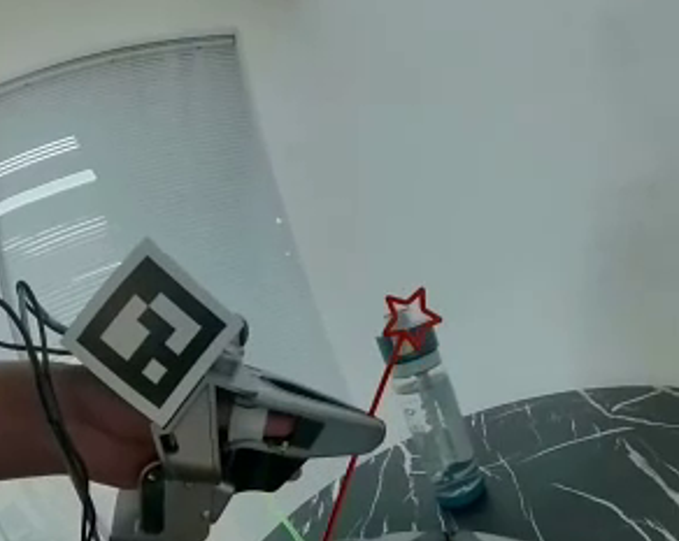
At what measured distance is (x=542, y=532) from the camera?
0.245 meters

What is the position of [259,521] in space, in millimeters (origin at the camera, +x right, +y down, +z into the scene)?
(-384, 960, 1212)

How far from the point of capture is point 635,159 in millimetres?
469

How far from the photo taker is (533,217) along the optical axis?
668 mm

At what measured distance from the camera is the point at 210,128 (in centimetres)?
156.7

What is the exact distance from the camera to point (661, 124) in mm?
419

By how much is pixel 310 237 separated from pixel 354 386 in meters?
0.636

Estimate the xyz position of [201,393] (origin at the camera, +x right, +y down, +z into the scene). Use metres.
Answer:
(-0.070, 0.056, 0.169)

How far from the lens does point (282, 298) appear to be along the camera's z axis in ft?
4.912

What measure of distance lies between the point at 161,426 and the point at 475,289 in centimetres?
79.8

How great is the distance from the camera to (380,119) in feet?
3.447

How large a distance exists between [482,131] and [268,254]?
100.8 cm

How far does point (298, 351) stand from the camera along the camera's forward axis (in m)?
1.461

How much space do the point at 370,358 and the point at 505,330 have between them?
25.36 inches

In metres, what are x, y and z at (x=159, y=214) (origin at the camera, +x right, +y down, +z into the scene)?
(-0.701, -0.232, 1.418)

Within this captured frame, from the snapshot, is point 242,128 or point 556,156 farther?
point 242,128

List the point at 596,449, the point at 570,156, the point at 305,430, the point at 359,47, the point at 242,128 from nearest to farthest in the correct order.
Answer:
1. the point at 305,430
2. the point at 596,449
3. the point at 570,156
4. the point at 359,47
5. the point at 242,128

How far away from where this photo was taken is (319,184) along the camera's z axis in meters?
1.365

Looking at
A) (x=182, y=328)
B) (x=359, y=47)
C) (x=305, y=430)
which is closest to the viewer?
(x=182, y=328)

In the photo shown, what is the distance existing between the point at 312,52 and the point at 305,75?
0.295 ft

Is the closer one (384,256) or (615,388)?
(615,388)

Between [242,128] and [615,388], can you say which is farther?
[242,128]

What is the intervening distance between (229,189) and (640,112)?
1.430m
